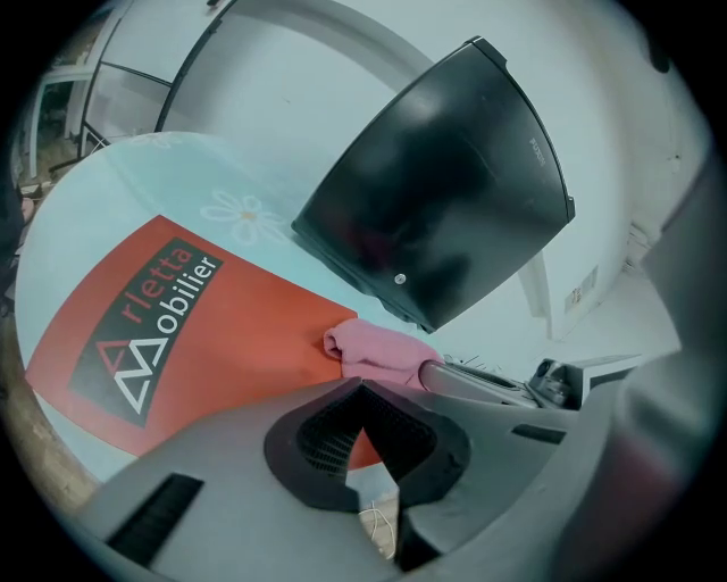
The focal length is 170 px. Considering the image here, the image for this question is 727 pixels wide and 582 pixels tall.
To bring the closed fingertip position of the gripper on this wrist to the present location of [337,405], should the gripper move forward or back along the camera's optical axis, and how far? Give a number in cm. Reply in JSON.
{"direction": "back", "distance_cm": 3.2}

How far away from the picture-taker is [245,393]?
0.085 m

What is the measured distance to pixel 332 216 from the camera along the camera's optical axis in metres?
0.251

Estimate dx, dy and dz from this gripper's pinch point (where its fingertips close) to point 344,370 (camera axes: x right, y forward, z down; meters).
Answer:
(-0.024, 0.033, 0.016)

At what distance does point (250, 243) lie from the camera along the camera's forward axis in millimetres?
209

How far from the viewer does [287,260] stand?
245 mm

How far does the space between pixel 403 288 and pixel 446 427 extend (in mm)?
281

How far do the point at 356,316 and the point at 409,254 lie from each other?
145 millimetres

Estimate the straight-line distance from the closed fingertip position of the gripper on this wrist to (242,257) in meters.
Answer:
0.200

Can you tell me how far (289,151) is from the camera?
62.0 centimetres

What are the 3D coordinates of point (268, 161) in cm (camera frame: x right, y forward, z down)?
(-32.1, 45.8, -44.4)

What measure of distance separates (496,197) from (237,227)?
0.402 m

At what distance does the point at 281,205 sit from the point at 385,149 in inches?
10.00

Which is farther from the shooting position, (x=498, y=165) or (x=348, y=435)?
(x=498, y=165)

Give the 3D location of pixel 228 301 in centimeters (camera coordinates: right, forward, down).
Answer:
(-10.2, 11.2, 0.8)

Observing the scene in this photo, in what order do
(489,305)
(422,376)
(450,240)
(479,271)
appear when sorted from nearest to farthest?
(422,376)
(450,240)
(479,271)
(489,305)

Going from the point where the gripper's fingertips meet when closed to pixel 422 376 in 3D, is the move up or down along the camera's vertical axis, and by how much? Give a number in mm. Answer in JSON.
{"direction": "down", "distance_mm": 26}

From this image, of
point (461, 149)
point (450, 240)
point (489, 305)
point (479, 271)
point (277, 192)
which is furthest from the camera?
point (489, 305)

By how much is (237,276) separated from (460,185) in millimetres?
306

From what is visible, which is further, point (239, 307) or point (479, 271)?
point (479, 271)

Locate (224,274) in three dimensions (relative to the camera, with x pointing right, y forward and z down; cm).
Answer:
(-11.6, 12.1, -1.5)

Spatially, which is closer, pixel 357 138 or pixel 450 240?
pixel 357 138

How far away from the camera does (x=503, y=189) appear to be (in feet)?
0.673

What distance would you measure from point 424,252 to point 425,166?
136 millimetres

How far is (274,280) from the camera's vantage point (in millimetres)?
159

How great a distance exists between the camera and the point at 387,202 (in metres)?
0.235

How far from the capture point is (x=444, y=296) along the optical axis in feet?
1.100
